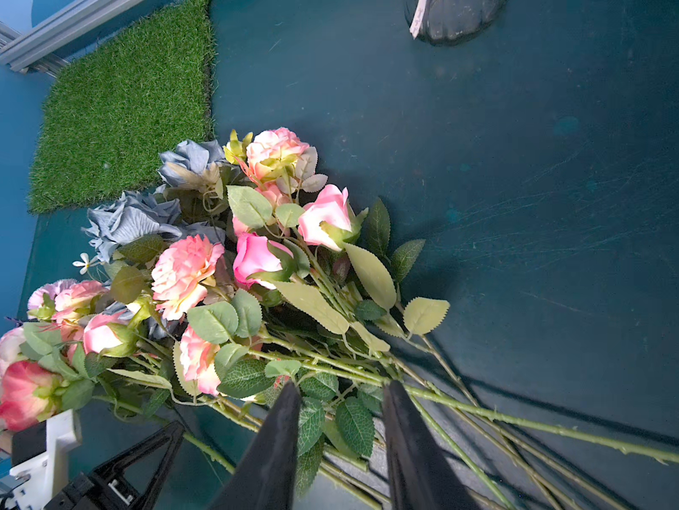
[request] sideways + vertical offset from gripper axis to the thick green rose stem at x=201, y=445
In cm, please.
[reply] You'd move 16.3 cm to the left and 26.1 cm down.
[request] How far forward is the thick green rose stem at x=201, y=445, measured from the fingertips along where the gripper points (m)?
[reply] 0.136 m or so.
